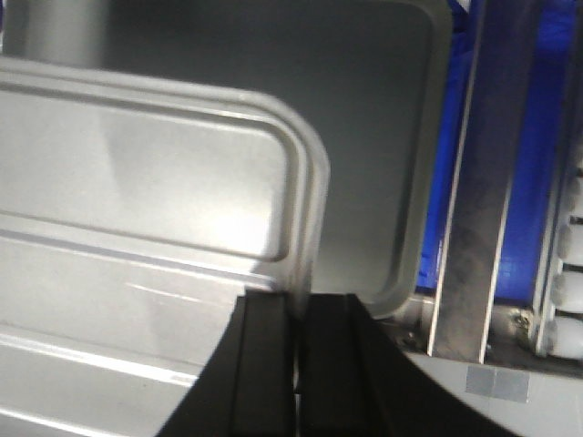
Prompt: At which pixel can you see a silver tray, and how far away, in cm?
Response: (x=147, y=182), 13.4 centimeters

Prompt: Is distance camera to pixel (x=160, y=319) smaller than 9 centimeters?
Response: no

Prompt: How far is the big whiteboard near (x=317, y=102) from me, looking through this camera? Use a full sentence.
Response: I can't tell, because I don't see any big whiteboard.

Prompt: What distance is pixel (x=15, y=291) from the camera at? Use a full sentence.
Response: The picture puts pixel (x=15, y=291) at a depth of 15.1 centimeters.

